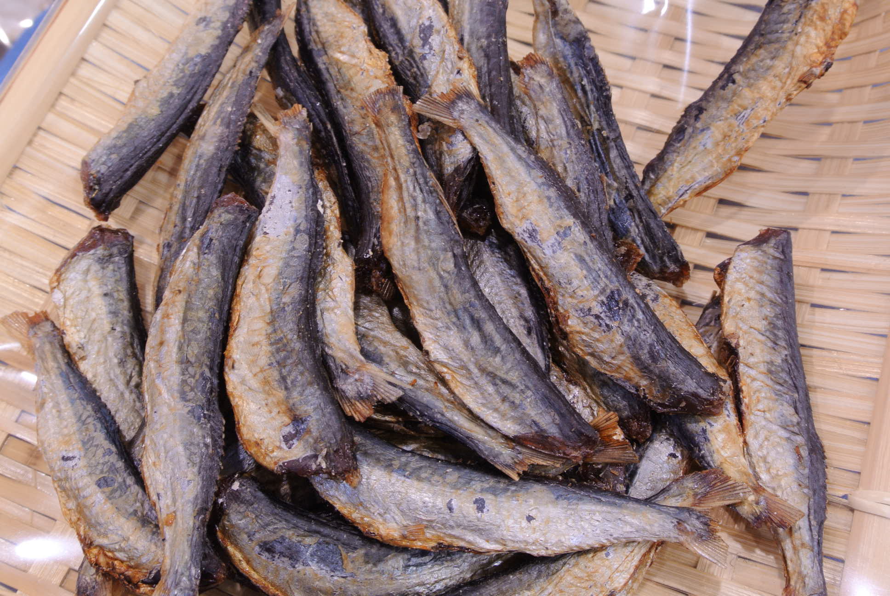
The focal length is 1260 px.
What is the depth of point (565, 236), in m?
0.39
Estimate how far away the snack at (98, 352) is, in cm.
40.6
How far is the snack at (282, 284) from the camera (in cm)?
34.1
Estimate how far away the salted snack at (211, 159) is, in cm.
43.0
